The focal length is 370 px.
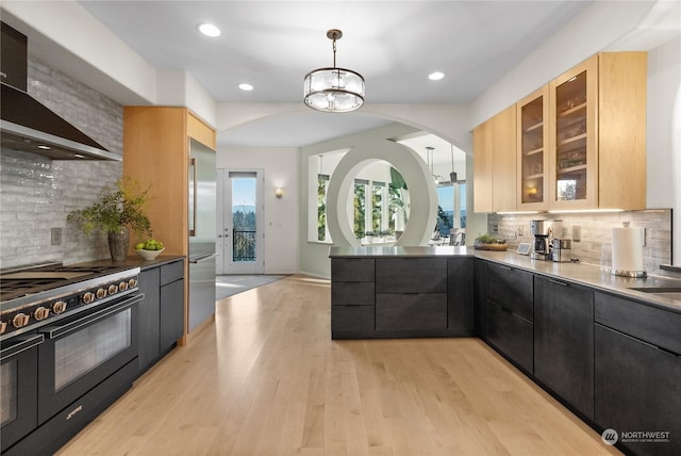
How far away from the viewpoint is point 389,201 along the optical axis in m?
10.9

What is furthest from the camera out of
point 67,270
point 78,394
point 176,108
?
point 176,108

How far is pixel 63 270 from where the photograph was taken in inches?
101

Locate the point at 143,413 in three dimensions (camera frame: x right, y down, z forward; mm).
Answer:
(-1271, 1196, 2354)

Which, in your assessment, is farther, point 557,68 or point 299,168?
point 299,168

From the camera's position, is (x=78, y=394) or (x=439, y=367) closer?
(x=78, y=394)

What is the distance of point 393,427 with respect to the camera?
217 centimetres

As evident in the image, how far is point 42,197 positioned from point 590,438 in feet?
13.0

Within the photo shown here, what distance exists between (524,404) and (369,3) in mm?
2957

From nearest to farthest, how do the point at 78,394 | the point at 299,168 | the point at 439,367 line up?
the point at 78,394
the point at 439,367
the point at 299,168

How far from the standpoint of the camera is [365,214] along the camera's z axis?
32.8 feet

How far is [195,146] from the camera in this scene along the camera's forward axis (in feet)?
13.3

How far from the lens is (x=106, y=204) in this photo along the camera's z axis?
11.1ft

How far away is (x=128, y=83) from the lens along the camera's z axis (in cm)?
326

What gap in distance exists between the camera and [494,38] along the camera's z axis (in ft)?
10.2

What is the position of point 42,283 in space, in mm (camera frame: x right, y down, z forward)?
(-1630, 305, 1995)

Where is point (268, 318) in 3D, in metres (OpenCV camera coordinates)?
(-0.92, 1.15, 4.67)

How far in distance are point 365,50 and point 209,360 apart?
3130mm

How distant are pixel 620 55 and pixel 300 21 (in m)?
2.29

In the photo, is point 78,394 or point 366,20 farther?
point 366,20

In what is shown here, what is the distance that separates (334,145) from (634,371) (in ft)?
20.8

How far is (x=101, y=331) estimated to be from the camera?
2.31 meters

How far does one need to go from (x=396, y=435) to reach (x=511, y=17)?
119 inches
